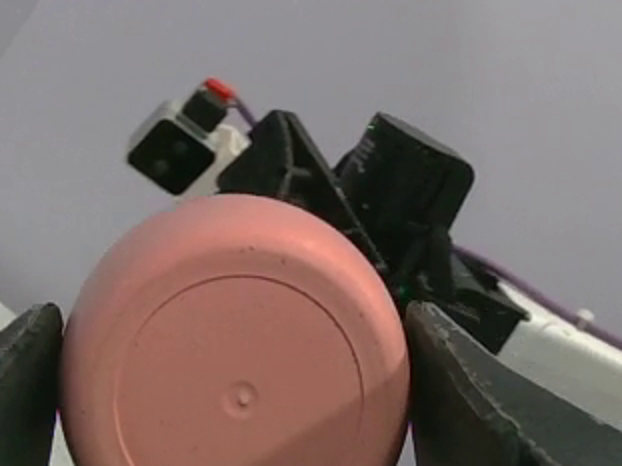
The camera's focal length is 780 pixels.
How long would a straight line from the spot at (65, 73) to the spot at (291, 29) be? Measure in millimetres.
About 280 millimetres, straight-line.
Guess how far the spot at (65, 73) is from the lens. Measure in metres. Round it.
I'd say 0.92 metres.
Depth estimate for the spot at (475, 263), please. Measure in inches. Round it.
Looks like 21 inches.
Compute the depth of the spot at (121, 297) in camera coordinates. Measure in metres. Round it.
0.12 metres, roughly.
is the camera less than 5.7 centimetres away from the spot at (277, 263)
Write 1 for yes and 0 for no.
0
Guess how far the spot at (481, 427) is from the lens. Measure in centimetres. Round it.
Its depth is about 9 centimetres.
